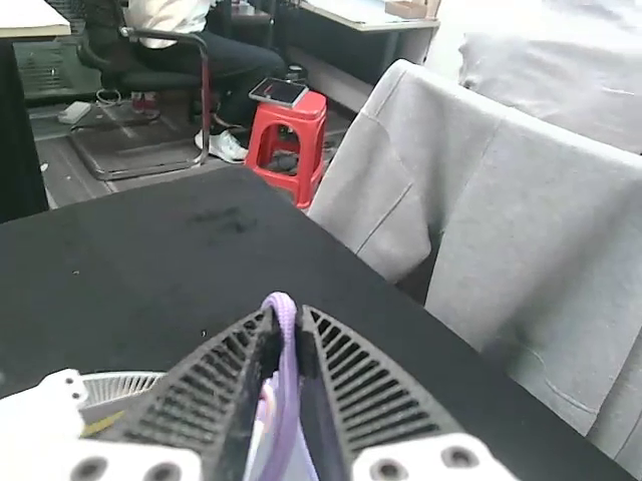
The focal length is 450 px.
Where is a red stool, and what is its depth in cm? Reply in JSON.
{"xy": [306, 117], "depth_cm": 184.4}
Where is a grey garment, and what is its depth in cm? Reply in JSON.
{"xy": [527, 205], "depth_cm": 60.3}
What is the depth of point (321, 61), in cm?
278.0
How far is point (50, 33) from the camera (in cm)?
115.5
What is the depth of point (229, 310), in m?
0.576
